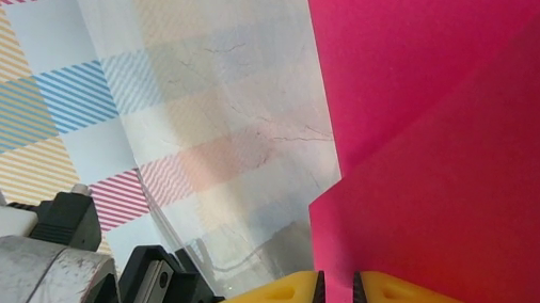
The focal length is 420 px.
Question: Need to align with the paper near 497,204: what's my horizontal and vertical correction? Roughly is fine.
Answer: 2 cm to the right, 3 cm up

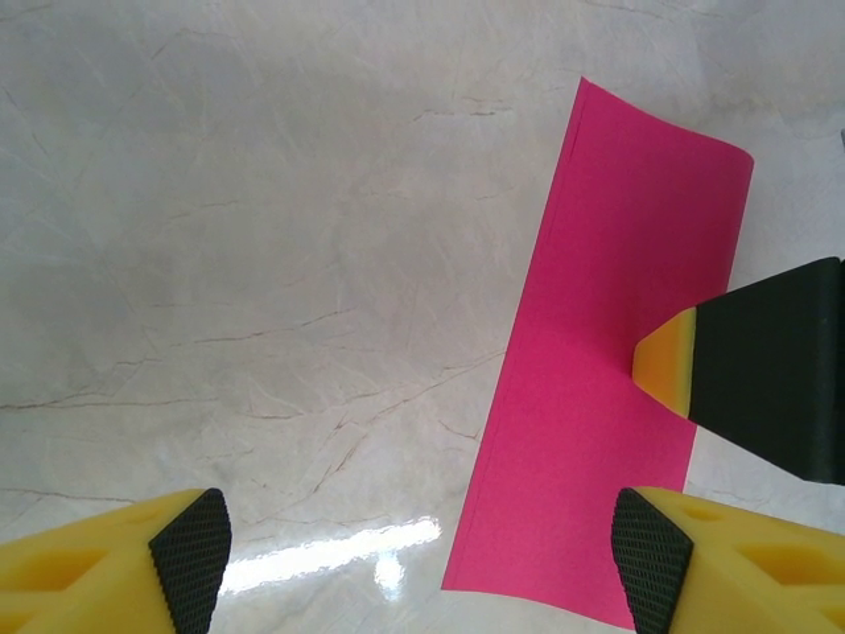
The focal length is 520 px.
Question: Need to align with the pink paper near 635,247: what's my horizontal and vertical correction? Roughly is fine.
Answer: 9 cm to the right, 1 cm up

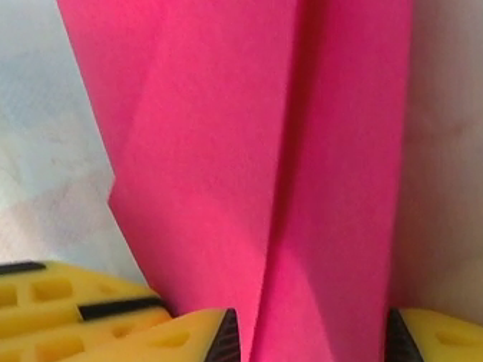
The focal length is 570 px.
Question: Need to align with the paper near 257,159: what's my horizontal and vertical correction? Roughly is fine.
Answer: 1 cm to the left, 2 cm up

